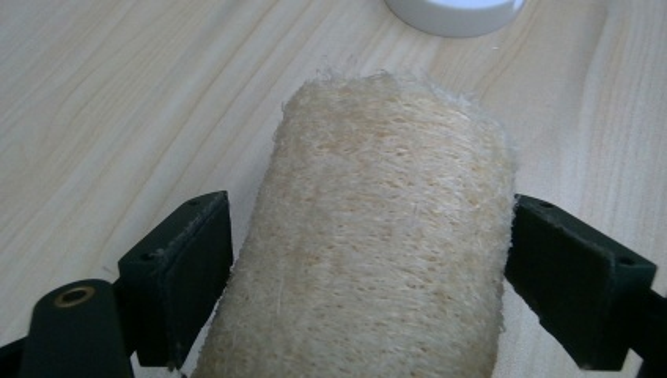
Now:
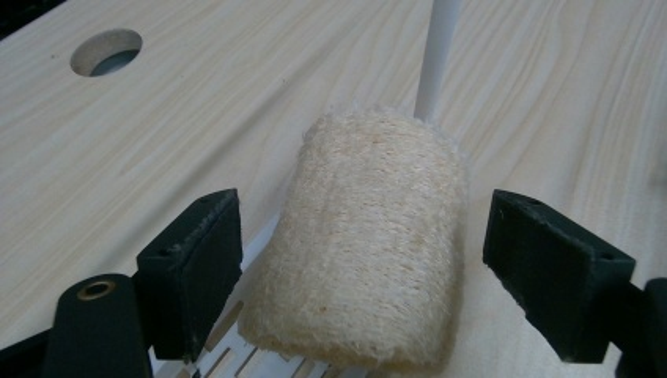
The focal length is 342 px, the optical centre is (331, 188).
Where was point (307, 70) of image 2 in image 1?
out of view
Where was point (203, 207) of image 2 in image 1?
on the gripper
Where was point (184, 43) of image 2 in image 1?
out of view
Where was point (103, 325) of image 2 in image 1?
on the gripper
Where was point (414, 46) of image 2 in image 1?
out of view
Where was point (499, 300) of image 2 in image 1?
out of view
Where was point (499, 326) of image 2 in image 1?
out of view
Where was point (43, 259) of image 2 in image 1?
out of view
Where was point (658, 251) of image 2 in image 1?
out of view
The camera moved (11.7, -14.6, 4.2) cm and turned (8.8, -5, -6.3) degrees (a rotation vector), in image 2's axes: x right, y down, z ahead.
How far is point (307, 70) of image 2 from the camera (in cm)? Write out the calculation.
Same point in image 1: out of view, so can't triangulate
Estimated depth ≈ 21.4 cm
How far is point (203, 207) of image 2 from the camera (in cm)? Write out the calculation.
Same point in image 1: it moves with the camera, so can't triangulate
Estimated depth ≈ 8.3 cm
